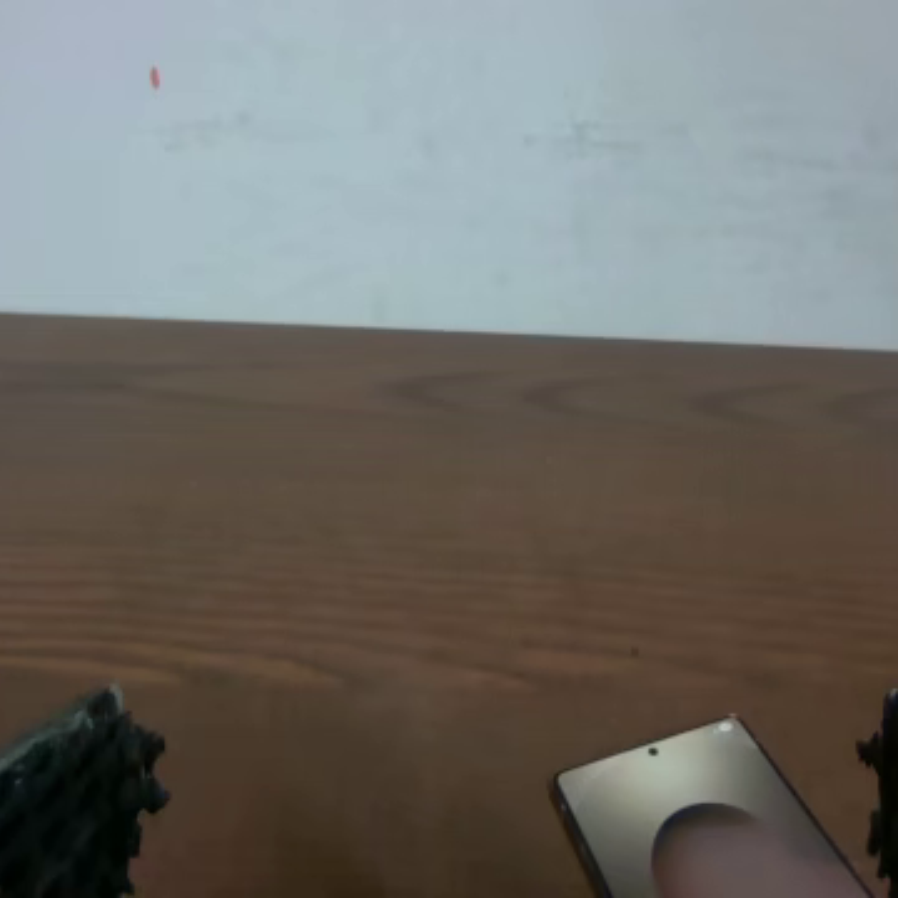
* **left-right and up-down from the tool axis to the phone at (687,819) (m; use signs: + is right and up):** (0.052, -0.154)
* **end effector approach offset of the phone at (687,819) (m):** 0.114
